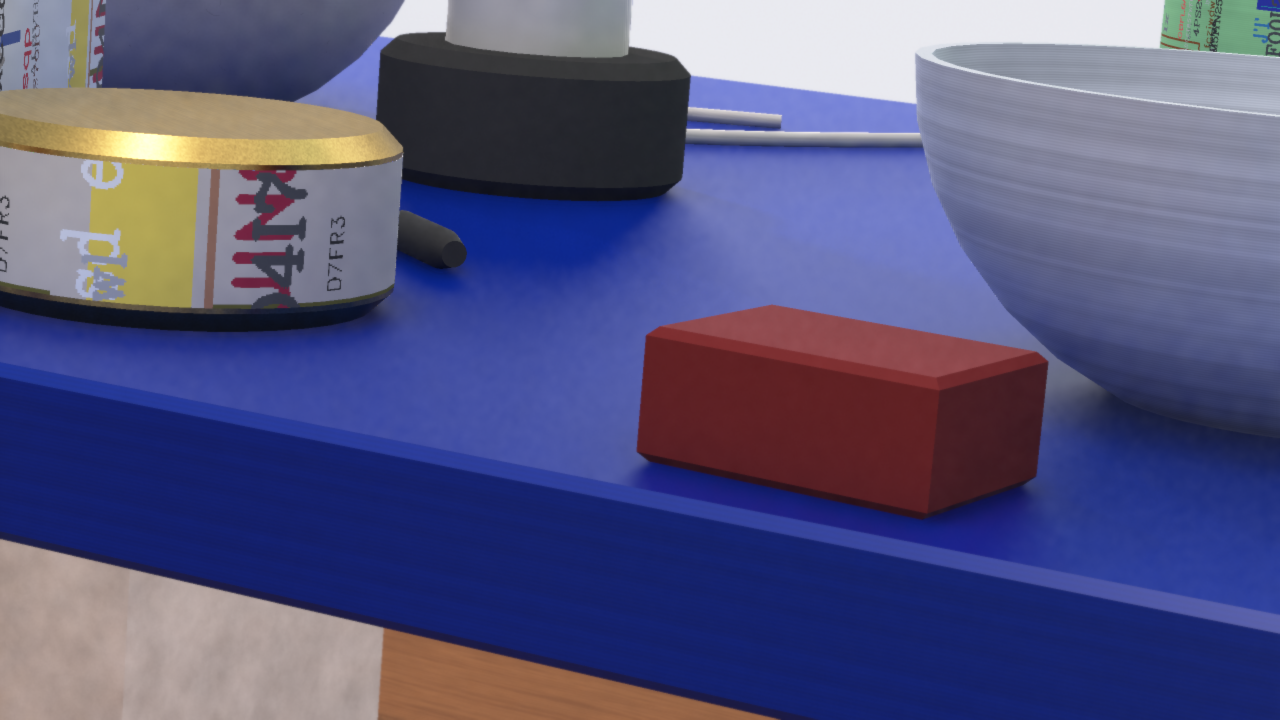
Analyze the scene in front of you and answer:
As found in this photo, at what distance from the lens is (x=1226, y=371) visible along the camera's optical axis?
1.649ft

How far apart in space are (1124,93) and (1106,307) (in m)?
0.113

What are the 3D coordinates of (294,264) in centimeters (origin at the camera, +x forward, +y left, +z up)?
(54.2, 6.2, 1.7)

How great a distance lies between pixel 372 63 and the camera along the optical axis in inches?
42.78

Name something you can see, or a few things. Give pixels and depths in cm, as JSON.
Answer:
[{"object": "plug", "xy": [429, 242], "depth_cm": 62.9}]

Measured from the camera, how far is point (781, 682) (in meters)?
0.435

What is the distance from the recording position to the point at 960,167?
52.2cm

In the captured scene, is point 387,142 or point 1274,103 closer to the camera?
point 387,142

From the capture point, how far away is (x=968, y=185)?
0.521 metres

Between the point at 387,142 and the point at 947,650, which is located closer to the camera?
the point at 947,650

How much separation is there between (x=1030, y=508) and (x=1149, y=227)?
0.062 meters

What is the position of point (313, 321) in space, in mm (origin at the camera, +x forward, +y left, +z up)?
(551, 60, 7)

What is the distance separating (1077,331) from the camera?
51.8cm

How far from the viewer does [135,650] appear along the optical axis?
2238mm

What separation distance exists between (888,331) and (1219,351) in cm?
6.4

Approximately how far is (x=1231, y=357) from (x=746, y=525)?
0.354 ft

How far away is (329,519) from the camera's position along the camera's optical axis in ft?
1.539

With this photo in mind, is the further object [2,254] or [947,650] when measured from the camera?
[2,254]
